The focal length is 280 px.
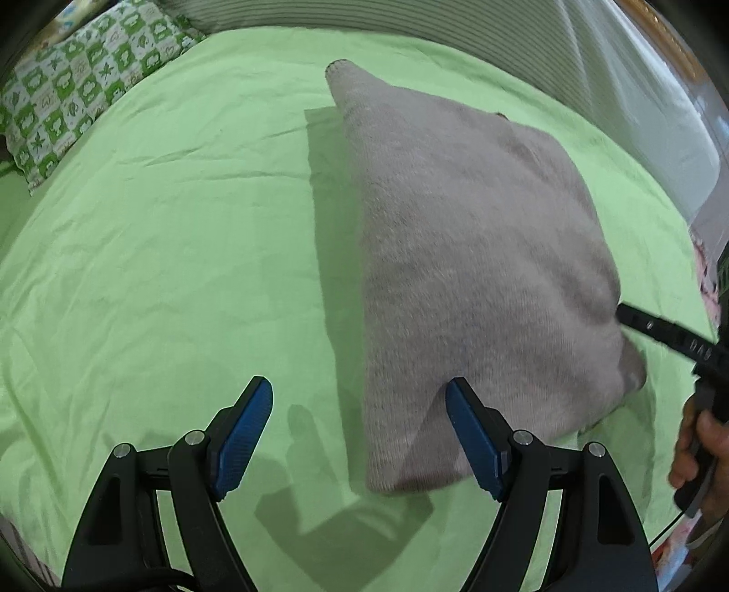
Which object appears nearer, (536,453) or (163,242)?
(536,453)

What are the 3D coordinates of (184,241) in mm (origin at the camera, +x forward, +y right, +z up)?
(184, -133, 48)

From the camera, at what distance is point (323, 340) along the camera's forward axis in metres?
0.17

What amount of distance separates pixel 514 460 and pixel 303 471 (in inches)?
4.89

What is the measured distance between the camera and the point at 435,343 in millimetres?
125

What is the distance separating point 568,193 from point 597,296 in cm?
10.5

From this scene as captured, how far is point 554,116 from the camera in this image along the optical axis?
325mm

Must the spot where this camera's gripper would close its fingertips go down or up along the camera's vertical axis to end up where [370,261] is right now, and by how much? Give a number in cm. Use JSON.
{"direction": "up", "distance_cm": 5.6}

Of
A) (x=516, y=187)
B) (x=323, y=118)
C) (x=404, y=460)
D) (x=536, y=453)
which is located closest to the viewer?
(x=536, y=453)

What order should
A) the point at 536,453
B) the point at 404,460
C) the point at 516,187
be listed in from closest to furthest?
the point at 536,453, the point at 404,460, the point at 516,187

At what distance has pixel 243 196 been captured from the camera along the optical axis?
0.21 m

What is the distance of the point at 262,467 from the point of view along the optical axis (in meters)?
0.14

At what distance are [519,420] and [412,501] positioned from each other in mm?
82

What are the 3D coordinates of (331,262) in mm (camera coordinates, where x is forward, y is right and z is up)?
(195, -18, 28)

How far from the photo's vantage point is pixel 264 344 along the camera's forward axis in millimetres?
168

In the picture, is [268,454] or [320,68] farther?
[320,68]

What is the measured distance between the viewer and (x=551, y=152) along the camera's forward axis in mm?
202

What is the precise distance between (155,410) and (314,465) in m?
0.11

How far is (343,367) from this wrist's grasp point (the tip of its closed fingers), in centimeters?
4.1

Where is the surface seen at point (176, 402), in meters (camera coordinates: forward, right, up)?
(0.144, -0.115, -0.063)

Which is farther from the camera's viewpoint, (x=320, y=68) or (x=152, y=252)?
(x=320, y=68)

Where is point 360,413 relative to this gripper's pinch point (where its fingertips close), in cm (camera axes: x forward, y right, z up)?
(3.0, 0.2, -3.2)

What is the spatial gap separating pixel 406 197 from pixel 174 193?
20.2 centimetres

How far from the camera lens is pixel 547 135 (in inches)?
8.56

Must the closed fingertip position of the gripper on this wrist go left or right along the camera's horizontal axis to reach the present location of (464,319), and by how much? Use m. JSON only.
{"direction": "right", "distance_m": 0.051}

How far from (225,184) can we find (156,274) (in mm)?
95

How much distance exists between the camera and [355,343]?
17.7cm
